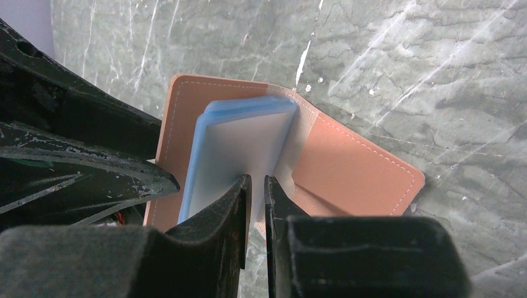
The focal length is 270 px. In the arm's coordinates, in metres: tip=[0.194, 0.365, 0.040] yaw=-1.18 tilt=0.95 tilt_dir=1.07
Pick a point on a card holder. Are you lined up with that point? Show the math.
Card holder: at (343, 178)
Where the gripper would land if lowered vertically: (287, 171)
Offset right in the image ≈ 0.037 m
Offset up in the image ≈ 0.003 m
Image right, in the arm's axes = (cos(yaw), sin(yaw)) = (cos(-1.18), sin(-1.18)) = (0.381, -0.925)
Image up, in the arm's axes = (-sin(yaw), cos(yaw)) = (0.925, 0.381)
Move = offset right × image right + offset up × image up = 0.037 × (0.381, -0.925) + 0.003 × (0.925, 0.381) = (0.017, -0.033) m
New position = tip + move = (0.194, 0.365) + (0.017, -0.033) = (0.211, 0.332) m
Length of the move = √(0.017² + (-0.033)²) = 0.037 m
Lined up (within 0.02 m)? 0.037 ≥ 0.02, so no
